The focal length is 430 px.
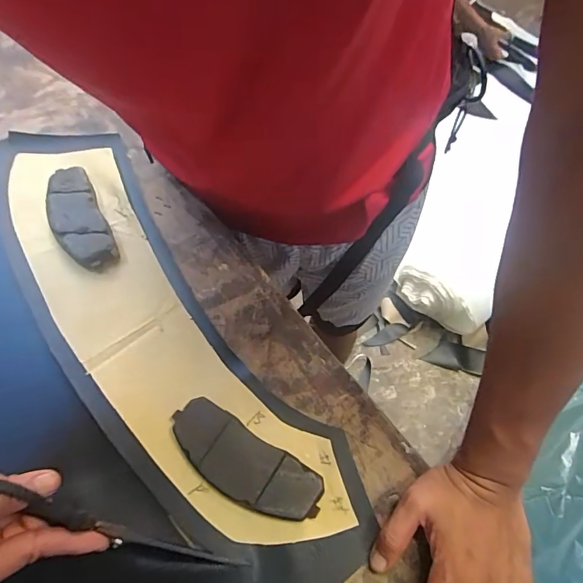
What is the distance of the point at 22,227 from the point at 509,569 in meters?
0.571

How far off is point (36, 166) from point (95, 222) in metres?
0.131

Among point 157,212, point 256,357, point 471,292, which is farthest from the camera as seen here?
point 471,292

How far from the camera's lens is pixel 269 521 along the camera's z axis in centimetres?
33.0

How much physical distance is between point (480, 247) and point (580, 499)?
0.655 metres

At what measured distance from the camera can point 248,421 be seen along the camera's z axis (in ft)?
1.228

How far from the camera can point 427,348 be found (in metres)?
1.332

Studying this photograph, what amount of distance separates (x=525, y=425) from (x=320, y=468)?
16.8 cm

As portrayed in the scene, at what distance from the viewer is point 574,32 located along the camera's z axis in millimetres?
184

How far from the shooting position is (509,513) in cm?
30.1

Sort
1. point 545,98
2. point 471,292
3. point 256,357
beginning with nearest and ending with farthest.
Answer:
point 545,98
point 256,357
point 471,292

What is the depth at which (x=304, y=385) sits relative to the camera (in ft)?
1.297

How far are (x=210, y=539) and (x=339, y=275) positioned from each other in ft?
1.192

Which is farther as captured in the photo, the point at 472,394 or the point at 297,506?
the point at 472,394

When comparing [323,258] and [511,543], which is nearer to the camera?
[511,543]

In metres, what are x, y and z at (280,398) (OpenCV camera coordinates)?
(-0.010, 0.101, 0.387)

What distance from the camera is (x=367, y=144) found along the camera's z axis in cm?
36.3

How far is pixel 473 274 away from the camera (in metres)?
1.178

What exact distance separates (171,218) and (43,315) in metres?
0.167

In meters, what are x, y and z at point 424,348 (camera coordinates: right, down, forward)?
(0.426, 0.184, 1.328)

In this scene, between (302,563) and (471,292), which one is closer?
(302,563)

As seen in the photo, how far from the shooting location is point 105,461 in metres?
0.361

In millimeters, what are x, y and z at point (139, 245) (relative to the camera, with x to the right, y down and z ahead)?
(-165, -47, 484)
